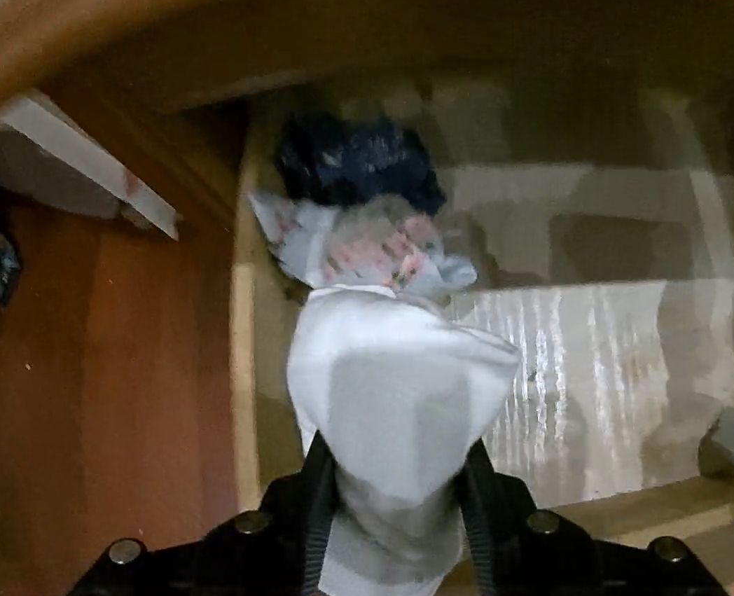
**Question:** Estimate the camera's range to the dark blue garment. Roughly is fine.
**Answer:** about 215 millimeters

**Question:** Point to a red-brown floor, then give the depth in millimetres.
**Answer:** (x=102, y=367), 561 millimeters

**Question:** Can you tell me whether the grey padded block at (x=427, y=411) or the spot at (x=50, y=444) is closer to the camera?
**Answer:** not found

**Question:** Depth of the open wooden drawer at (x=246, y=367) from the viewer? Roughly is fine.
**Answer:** about 181 millimeters

